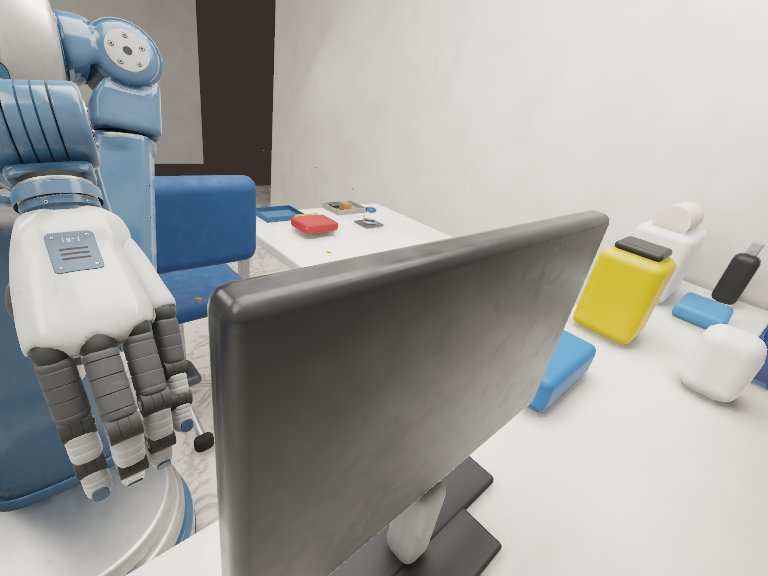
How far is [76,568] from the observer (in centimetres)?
97.7

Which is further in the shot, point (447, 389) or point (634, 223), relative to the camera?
point (634, 223)

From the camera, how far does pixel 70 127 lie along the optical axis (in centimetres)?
34.4

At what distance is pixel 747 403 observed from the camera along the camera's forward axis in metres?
1.021

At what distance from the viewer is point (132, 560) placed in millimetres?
1027

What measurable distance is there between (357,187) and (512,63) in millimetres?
1570

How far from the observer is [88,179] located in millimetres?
374

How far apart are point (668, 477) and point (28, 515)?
1.574 m

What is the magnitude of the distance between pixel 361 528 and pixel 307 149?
3853 millimetres

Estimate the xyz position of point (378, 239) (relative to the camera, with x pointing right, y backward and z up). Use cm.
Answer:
(-2.8, -197.9, 24.6)

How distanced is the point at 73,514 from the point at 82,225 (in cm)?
117.6

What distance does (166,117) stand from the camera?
5626 millimetres

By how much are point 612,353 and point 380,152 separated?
96.18 inches

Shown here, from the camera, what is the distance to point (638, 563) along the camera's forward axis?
593 millimetres

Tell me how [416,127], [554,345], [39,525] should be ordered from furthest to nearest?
[416,127], [39,525], [554,345]

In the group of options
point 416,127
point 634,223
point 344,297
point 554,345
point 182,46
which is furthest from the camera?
point 182,46

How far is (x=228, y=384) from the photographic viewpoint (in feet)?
0.622

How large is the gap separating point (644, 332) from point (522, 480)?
2.908 ft

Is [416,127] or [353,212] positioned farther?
[416,127]

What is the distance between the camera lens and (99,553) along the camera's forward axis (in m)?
1.013

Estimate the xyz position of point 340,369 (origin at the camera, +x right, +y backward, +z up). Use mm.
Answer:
(-26, -236, -49)

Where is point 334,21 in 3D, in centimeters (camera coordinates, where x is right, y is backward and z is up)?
(-40.3, -317.5, 217.0)
